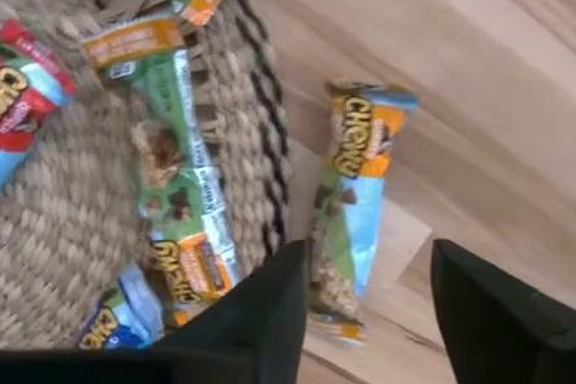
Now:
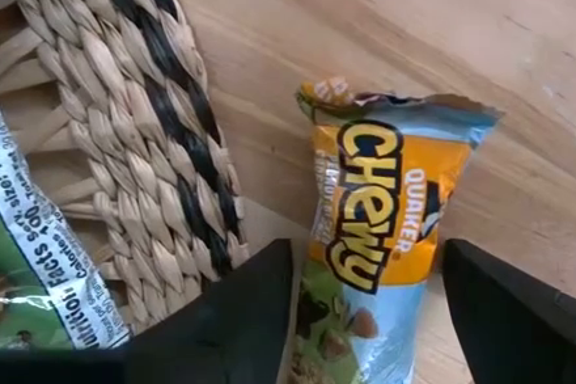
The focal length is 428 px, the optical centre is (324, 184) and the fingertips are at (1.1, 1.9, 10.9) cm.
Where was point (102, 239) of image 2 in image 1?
[216, 153]
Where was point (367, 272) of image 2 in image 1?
[352, 168]
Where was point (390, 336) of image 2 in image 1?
[364, 203]
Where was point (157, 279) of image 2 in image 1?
[242, 178]
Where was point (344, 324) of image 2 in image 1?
[340, 196]
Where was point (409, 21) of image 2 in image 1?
[378, 51]
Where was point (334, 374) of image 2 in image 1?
[333, 225]
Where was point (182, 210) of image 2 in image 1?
[260, 141]
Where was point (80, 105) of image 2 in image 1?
[217, 82]
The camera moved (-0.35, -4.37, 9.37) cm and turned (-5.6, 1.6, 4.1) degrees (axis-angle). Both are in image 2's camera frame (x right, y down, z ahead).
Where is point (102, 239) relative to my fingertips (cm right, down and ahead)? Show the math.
Match in image 1: (216, 153)
Lens distortion: small
With the camera's turn undone = (216, 153) rotated by (5.6, -1.6, -4.1) degrees = (198, 119)
Shift in y = 119 - 239 = -120 px
Pixels from centre = 119 - 184 = -65 px
Depth = (focal length * move down - pixels from centre * move ahead) / shift = (428 * (-4.37) - (-65) * 9.37) / (-120) = (-1870.36 - (-609.05)) / (-120) = -1261.31 / (-120) = 10.5 cm
Right of the camera = (x - centre x) * depth / focal length = (102 - 324) * 10.5 / 428 = -5.4 cm
Down from the camera = (y - centre y) * depth / focal length = (239 - 184) * 10.5 / 428 = 1.3 cm
From the fingertips = (right, down, depth) - fingertips = (-5.4, 1.3, 10.5) - (1.1, 1.9, 10.9) = (-6.5, -0.6, -0.4) cm
Is that point where the fingertips would close? no
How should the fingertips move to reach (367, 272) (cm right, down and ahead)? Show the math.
Match in image 1: (352, 168)
Lens distortion: small
With the camera's turn undone = (352, 168) rotated by (5.6, -1.6, -4.1) degrees = (337, 124)
Shift in y = 124 - 272 = -148 px
Pixels from centre = 124 - 184 = -60 px
Depth = (focal length * move down - pixels from centre * move ahead) / shift = (428 * (-4.37) - (-60) * 9.37) / (-148) = (-1870.36 - (-562.2)) / (-148) = -1308.16 / (-148) = 8.8 cm
Right of the camera = (x - centre x) * depth / focal length = (367 - 324) * 8.8 / 428 = 0.9 cm
Down from the camera = (y - centre y) * depth / focal length = (272 - 184) * 8.8 / 428 = 1.8 cm
From the fingertips = (right, down, depth) - fingertips = (0.9, 1.8, 8.8) - (1.1, 1.9, 10.9) = (-0.2, -0.1, -2.1) cm
Is that point where the fingertips would close? yes
